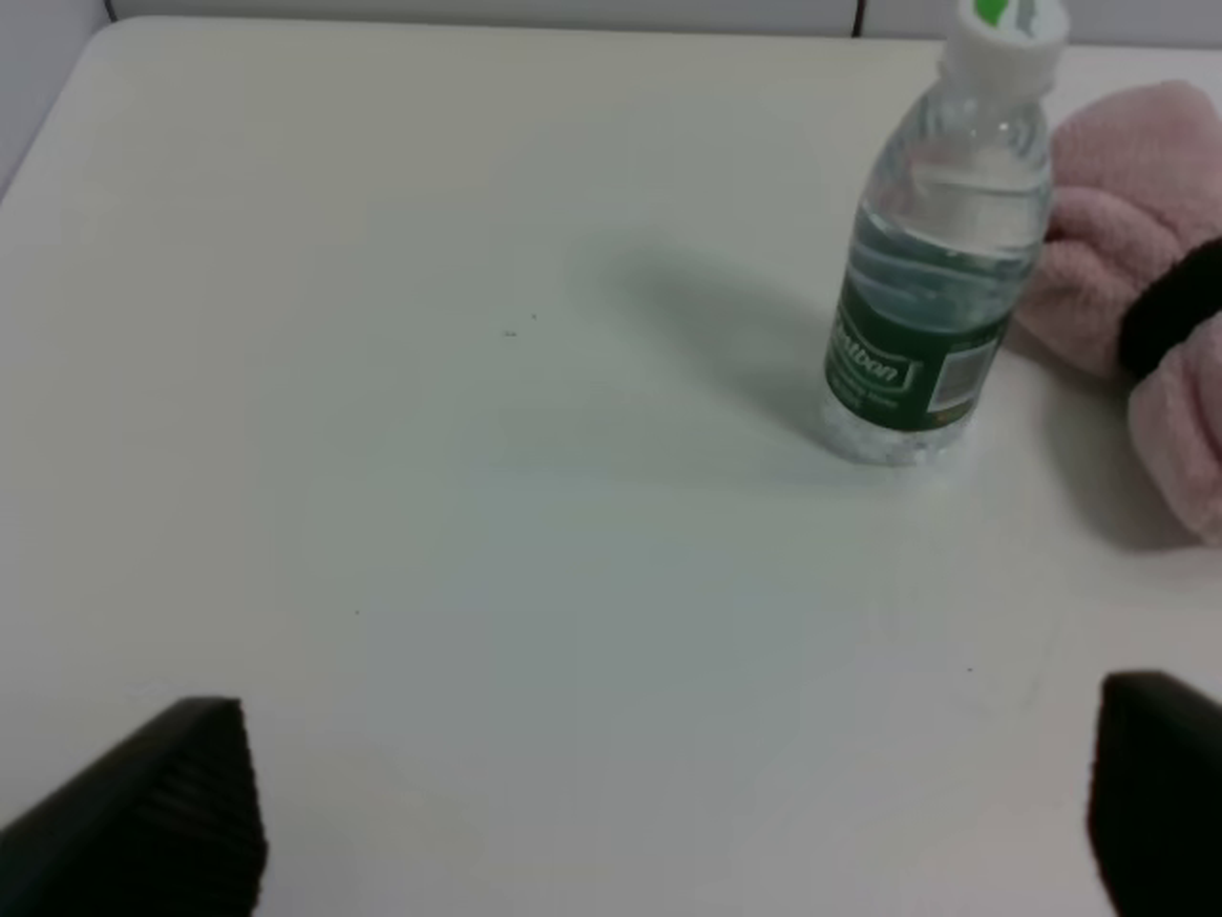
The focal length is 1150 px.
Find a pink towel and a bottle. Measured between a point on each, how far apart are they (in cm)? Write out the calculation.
Pink towel: at (1146, 289), depth ≈ 45.0 cm
Bottle: at (936, 270), depth ≈ 39.0 cm
Offset in the image plane ≈ 9.6 cm
Depth offset = 45.0 - 39.0 = 6.0 cm
Distance = sqrt(offset in the image plane^2 + depth offset^2) = sqrt(9.6^2 + 6.0^2) = 11.3 cm
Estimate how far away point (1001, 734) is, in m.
0.397
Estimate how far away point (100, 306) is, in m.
0.502
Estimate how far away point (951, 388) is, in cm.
43.3
